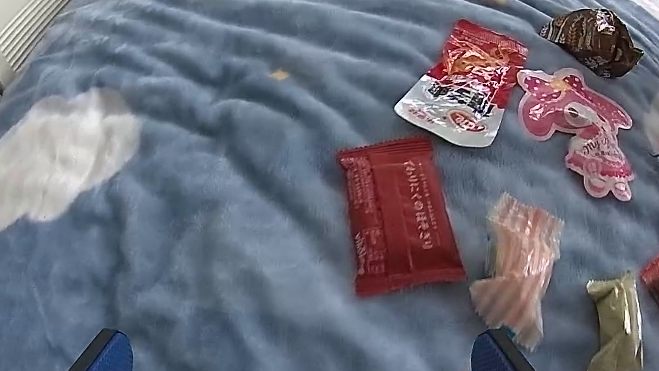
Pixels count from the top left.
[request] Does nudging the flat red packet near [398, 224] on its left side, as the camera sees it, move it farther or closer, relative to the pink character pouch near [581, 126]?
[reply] closer
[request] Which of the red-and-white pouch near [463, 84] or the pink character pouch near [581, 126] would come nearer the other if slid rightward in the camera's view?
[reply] the red-and-white pouch
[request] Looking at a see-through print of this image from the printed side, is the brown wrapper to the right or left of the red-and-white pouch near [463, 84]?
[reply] right
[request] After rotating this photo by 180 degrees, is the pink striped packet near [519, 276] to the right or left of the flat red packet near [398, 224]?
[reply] left
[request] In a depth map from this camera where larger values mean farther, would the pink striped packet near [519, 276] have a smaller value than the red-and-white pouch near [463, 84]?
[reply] yes
